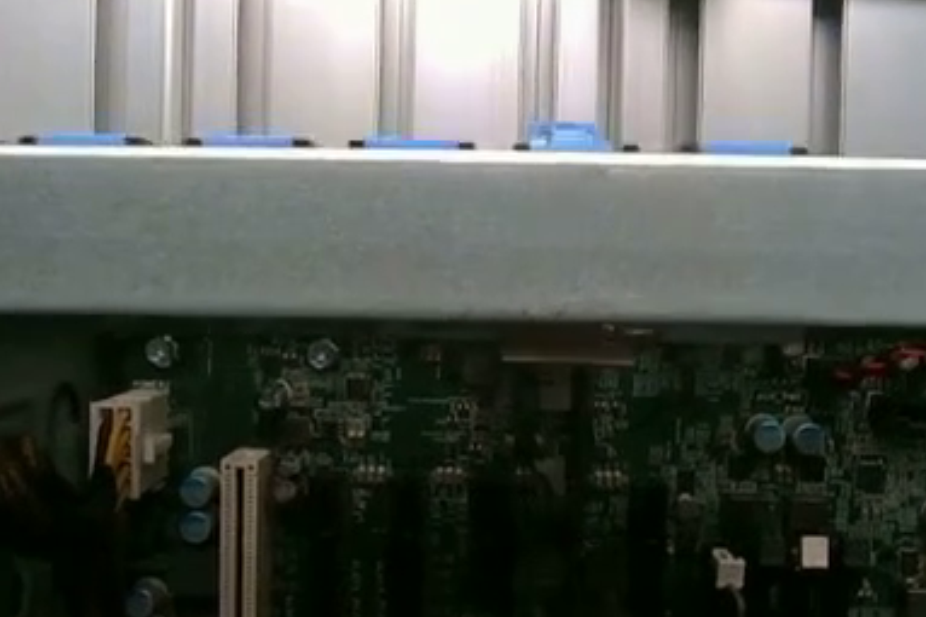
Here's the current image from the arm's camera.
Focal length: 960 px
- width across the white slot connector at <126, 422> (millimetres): 20
